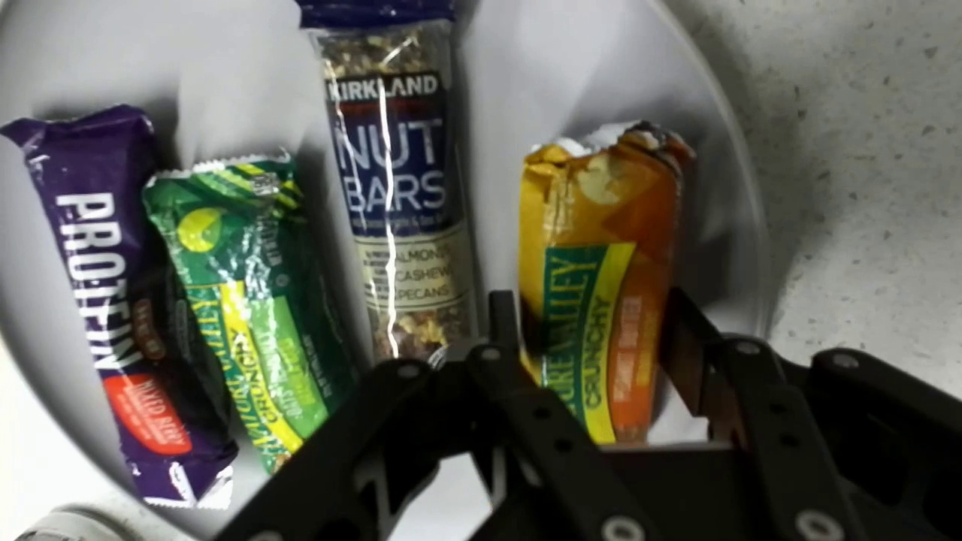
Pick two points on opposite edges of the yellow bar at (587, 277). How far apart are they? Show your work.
Actual span ≈ 4.0 cm
Edge pixels: (518, 267), (668, 290)
Span in pixels = √((668 - 518)² + (290 - 267)²) = 152 px
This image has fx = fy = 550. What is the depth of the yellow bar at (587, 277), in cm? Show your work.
Distance from the camera = focal length · actual span / span in pixels = 550 · 4.0 / 152 = 14.5 cm
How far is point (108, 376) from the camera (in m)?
0.177
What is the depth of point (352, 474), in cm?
8.8
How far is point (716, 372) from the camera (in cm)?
11.6
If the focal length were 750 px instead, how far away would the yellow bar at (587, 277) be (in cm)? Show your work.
Distance from the camera = focal length · actual span / span in pixels = 750 · 4.0 / 152 = 19.7 cm
